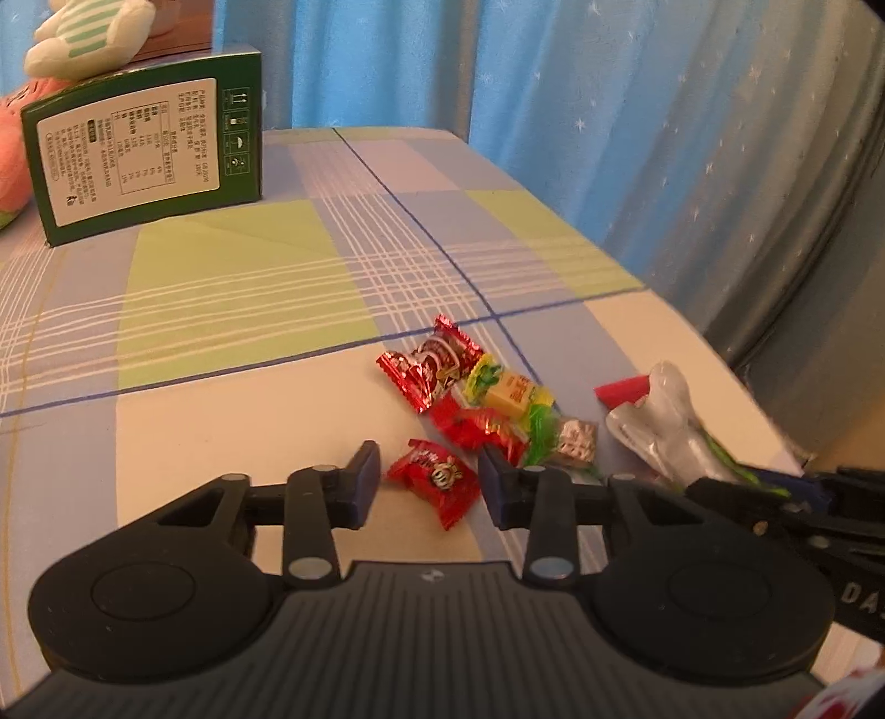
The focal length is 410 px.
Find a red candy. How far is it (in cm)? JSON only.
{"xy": [433, 480], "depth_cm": 15.3}
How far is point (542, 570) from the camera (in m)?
0.059
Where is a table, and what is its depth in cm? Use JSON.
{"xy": [220, 409], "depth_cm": 17.3}
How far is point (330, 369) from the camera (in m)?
0.202
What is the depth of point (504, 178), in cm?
43.4
